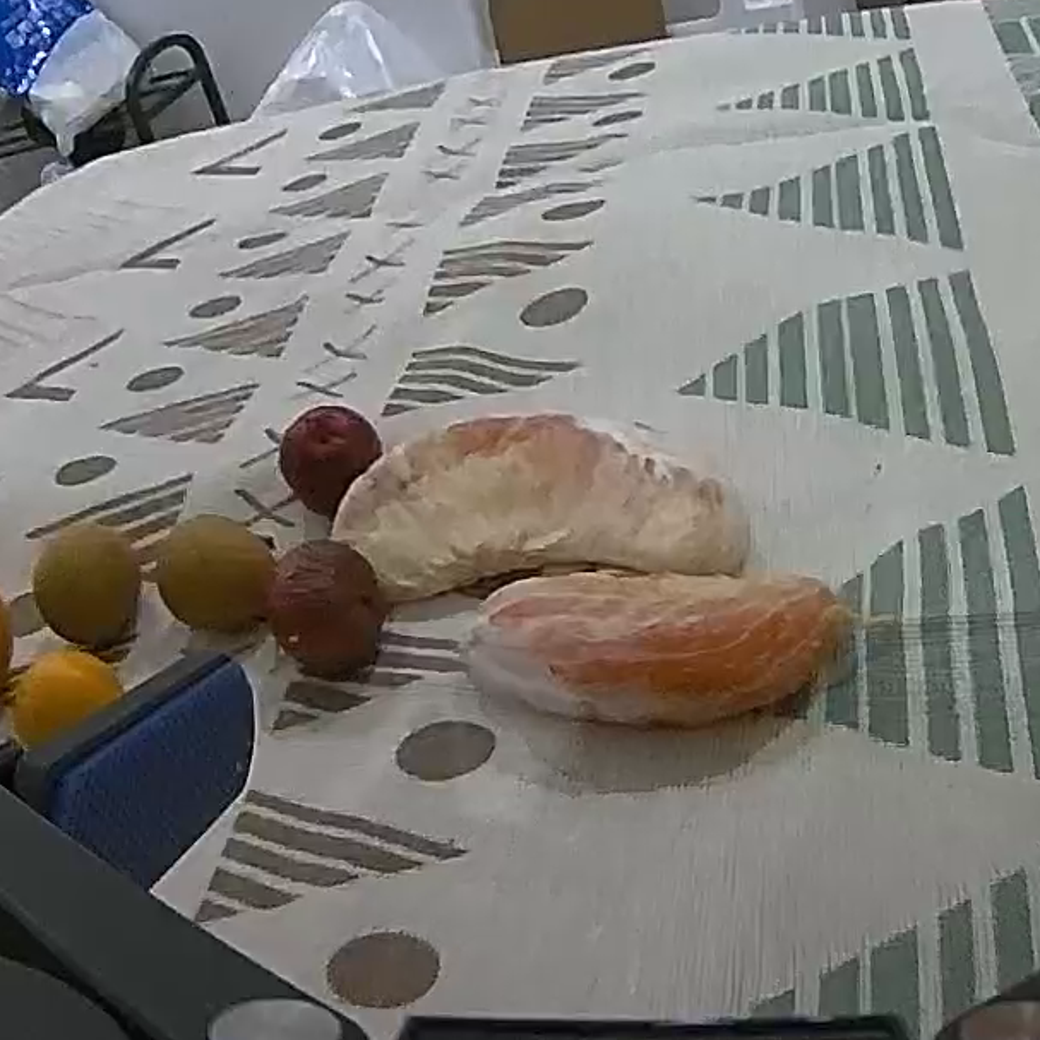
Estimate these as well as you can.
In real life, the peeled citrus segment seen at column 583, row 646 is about 0.067 m long.
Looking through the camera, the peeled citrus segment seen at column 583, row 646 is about 0.219 m away.
